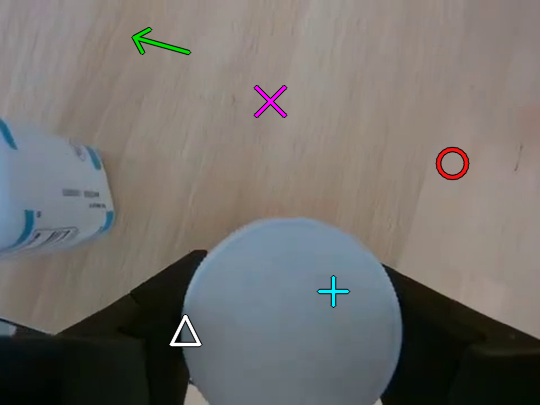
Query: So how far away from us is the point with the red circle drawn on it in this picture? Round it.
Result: It's roughly 30 centimeters from the lens.
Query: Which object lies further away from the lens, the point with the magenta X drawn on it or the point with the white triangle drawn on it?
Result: The point with the magenta X drawn on it.
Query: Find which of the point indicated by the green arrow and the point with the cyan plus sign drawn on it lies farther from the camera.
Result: The point indicated by the green arrow is further.
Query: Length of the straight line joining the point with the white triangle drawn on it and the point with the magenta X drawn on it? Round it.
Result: Around 10 centimeters, point to point.
